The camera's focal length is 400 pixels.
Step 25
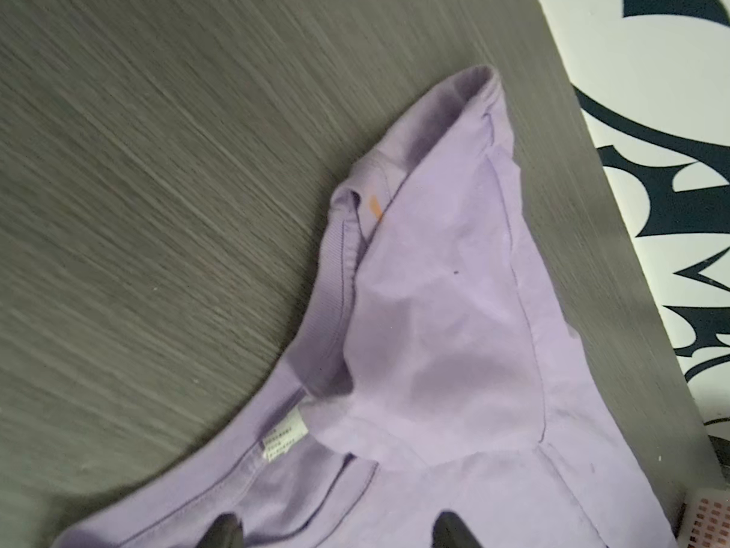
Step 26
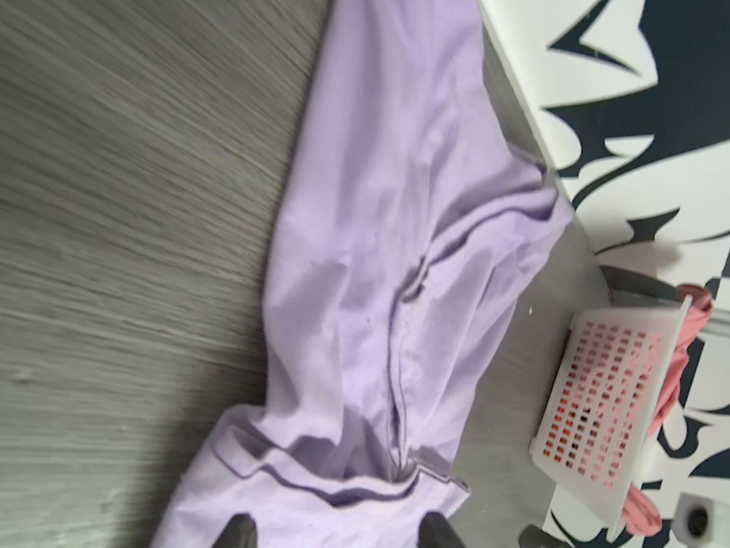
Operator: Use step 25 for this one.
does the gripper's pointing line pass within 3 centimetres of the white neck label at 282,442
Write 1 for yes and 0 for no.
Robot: 0
